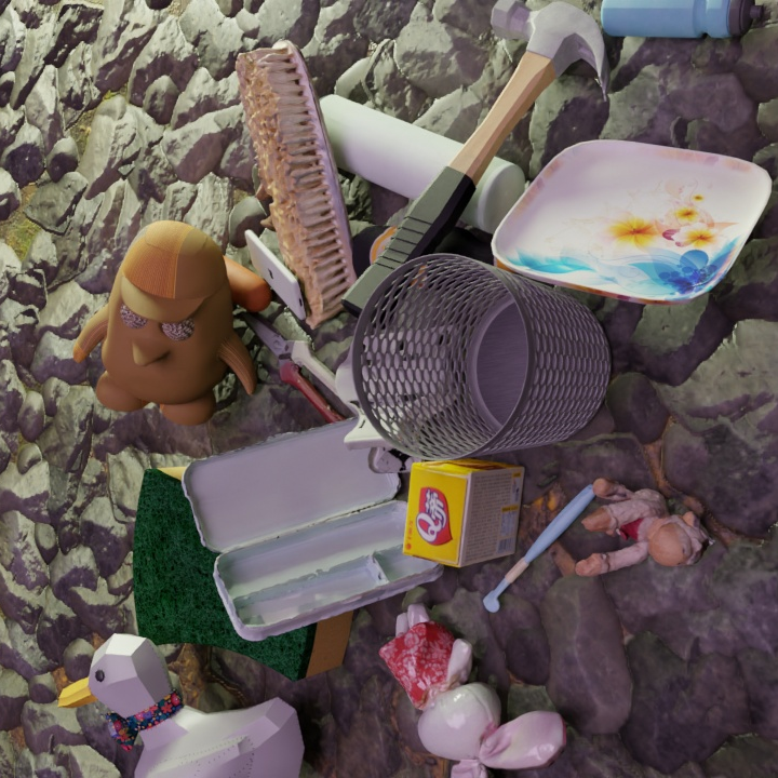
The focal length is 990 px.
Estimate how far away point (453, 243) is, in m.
0.89
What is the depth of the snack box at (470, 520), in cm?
88.0
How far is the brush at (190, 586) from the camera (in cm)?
104.5
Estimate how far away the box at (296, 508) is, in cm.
92.4
